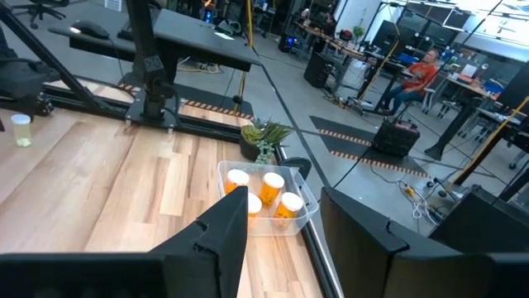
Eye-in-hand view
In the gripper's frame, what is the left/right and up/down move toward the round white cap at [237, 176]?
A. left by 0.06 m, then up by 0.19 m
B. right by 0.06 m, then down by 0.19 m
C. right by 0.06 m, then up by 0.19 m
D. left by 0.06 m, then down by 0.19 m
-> D. left by 0.06 m, then down by 0.19 m
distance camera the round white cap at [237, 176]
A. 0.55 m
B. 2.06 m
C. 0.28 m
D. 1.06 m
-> A. 0.55 m
